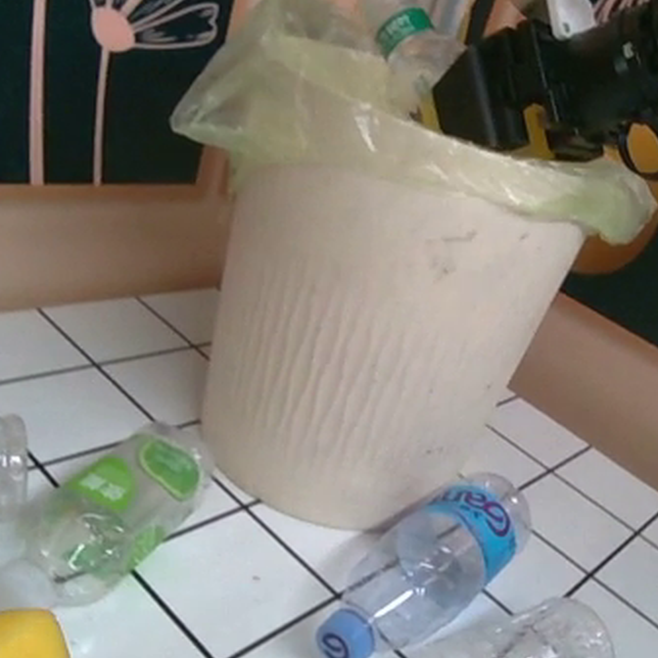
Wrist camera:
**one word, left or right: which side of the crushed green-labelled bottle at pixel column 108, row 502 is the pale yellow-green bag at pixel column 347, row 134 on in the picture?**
right

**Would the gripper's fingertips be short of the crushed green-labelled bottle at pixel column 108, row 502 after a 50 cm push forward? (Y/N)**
N

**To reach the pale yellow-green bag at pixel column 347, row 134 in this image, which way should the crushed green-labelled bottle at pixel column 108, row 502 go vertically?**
up

